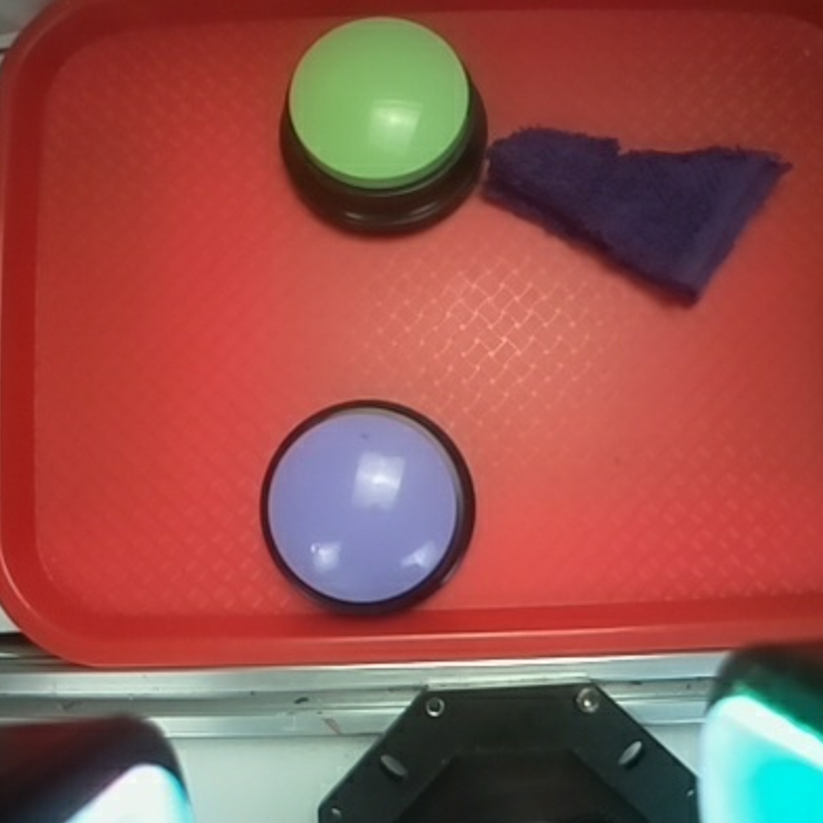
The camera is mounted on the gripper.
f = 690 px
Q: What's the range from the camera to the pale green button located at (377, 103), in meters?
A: 0.261 meters
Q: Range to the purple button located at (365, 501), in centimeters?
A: 25.5 centimeters
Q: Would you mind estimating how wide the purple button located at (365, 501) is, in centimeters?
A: 7.7 centimeters
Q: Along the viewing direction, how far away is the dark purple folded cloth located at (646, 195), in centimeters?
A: 28.1 centimeters
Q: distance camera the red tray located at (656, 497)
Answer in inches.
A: 11.5 inches
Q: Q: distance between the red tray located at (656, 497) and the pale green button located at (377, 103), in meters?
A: 0.193 meters
